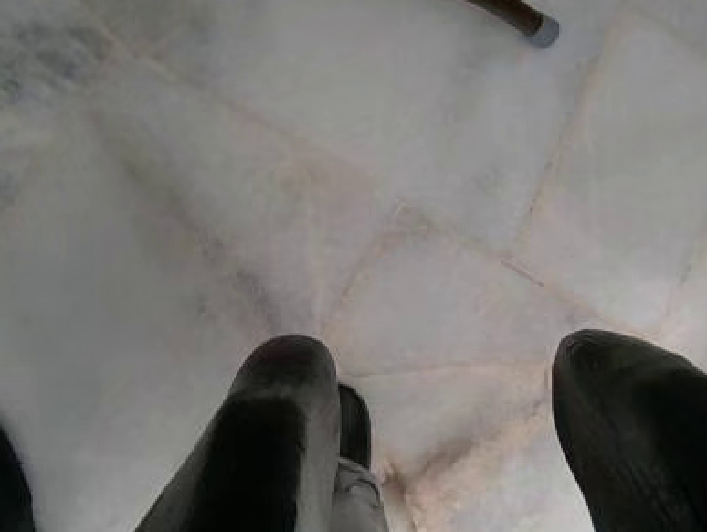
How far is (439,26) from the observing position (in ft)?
2.271

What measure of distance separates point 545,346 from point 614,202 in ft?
0.480

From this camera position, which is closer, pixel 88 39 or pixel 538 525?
pixel 538 525

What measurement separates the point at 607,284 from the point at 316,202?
27.0 centimetres

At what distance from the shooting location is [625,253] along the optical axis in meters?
0.656

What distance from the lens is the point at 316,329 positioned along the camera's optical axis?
652 millimetres

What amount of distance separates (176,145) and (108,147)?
62 mm

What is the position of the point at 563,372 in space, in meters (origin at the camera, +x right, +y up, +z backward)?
(0.028, -0.014, -0.096)

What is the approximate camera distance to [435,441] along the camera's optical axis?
2.080ft

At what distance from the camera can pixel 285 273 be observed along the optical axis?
0.662 meters

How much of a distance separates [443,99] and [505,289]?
7.21 inches

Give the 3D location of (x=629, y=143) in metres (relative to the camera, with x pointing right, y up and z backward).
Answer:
(0.252, 0.111, -0.672)

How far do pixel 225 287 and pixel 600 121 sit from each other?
372mm

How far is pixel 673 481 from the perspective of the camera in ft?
0.209

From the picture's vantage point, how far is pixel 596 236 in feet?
2.161

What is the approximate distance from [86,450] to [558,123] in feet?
1.685

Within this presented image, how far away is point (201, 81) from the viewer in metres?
0.692

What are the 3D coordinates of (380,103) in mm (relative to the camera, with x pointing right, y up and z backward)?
(26, 147, -683)

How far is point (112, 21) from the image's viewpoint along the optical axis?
27.72 inches
